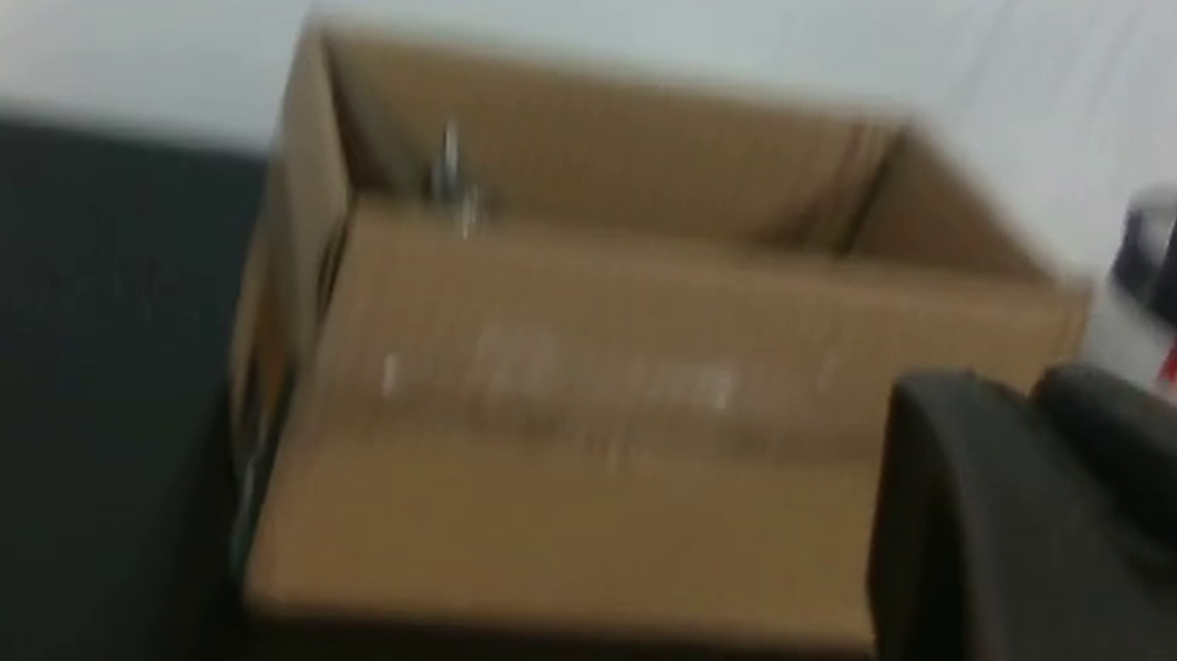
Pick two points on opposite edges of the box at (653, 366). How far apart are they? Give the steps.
Real span ≈ 15.4 cm
Edges: (608, 636), (700, 91)
Apparent span = √((700 − 608)² + (636 − 91)²) = 553 px
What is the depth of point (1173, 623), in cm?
7.7
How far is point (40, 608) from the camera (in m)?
0.376
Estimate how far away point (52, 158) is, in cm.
54.8
